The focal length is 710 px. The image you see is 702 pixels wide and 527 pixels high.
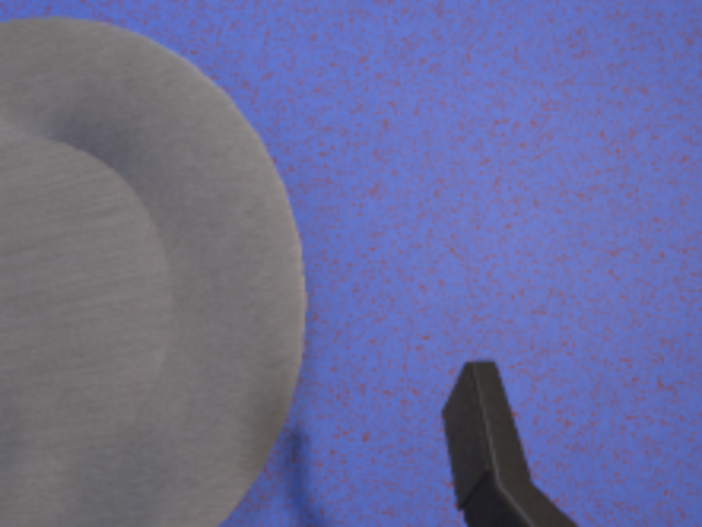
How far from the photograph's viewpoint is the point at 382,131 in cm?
29.3

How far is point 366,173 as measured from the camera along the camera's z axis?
0.955 feet

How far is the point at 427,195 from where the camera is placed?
0.290 meters

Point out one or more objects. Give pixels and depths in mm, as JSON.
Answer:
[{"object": "plate", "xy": [52, 303], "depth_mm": 282}]

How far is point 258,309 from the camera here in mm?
273

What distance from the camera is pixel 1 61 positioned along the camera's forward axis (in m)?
0.286

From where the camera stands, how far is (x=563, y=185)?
290mm

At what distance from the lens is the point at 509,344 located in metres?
0.283
